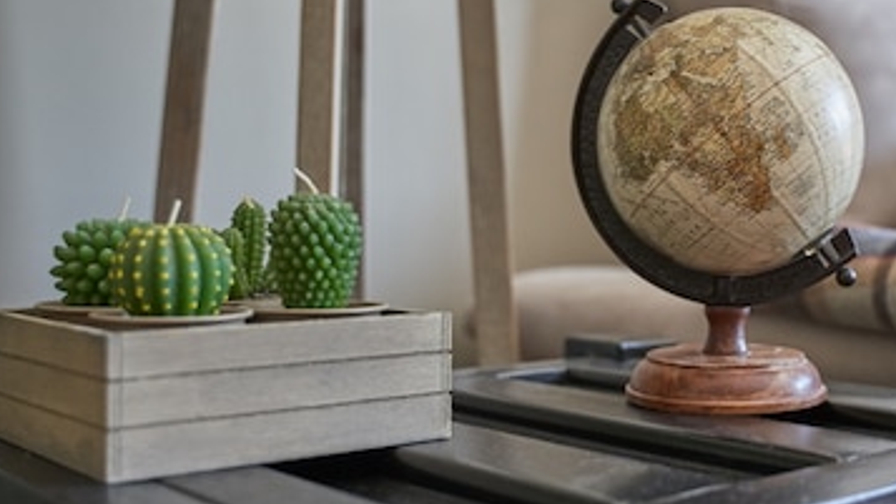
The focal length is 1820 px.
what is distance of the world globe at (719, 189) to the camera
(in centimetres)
Roughly 95.1 cm.
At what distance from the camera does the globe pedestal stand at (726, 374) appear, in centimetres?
Roughly 99.5 cm.
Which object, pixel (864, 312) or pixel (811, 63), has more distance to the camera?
Pixel (864, 312).
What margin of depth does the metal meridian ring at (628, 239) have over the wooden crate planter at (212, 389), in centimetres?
Roughly 17.7 cm.
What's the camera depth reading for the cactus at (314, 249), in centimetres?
Roughly 90.4 cm.
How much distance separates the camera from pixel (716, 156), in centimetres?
Roughly 94.5 cm.
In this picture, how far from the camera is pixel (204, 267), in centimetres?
Roughly 86.4 cm.
